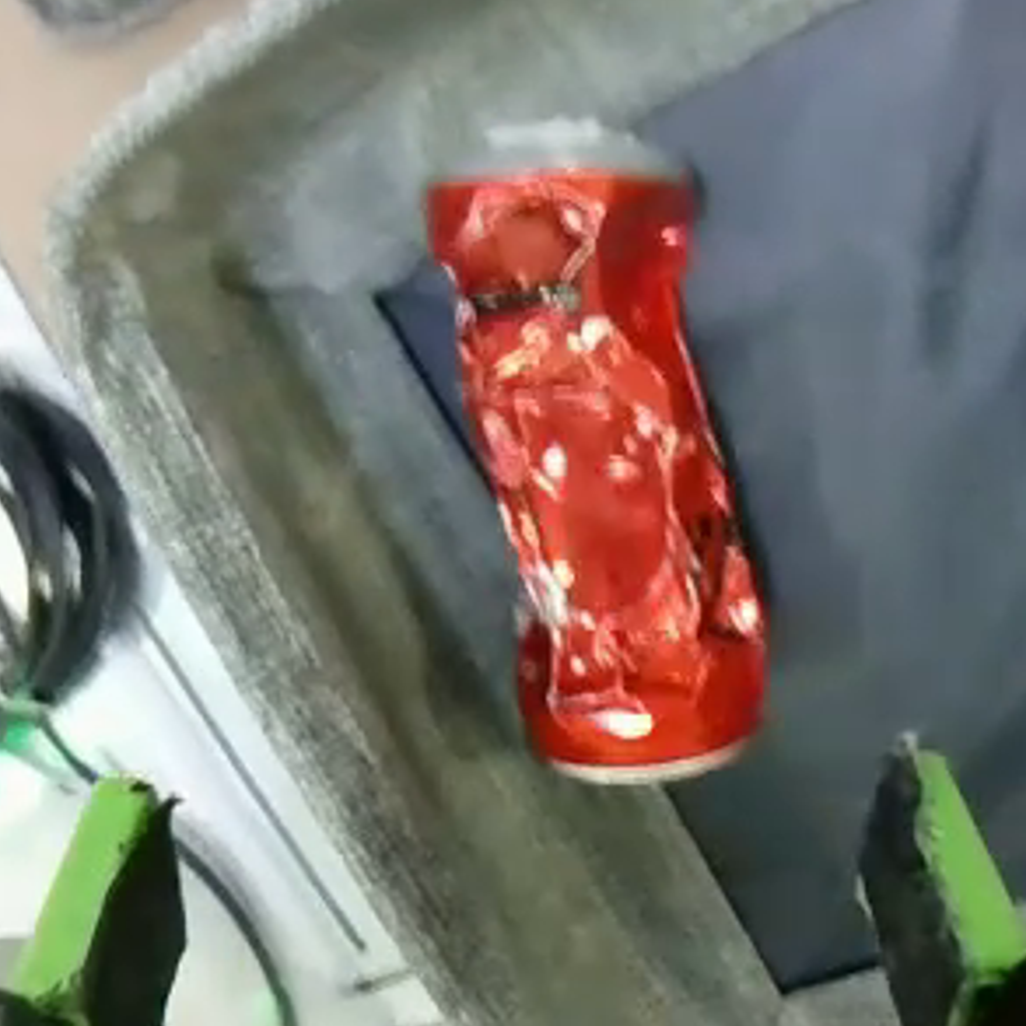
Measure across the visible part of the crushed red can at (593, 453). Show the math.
Physical size ≈ 4.5 cm
Opposite edges: (486, 473), (713, 433)
Size in pixels = √((713 - 486)² + (473 - 433)²) = 230 px
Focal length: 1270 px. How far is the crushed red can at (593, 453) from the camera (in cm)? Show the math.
Distance = focal length × physical size / size in pixels = 1270 × 4.5 / 230 = 24.8 cm
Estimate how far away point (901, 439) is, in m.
0.261
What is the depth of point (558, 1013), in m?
0.247
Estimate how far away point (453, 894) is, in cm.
23.6
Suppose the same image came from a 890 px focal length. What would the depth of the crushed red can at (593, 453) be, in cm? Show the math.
Distance = focal length × physical size / size in pixels = 890 × 4.5 / 230 = 17.4 cm
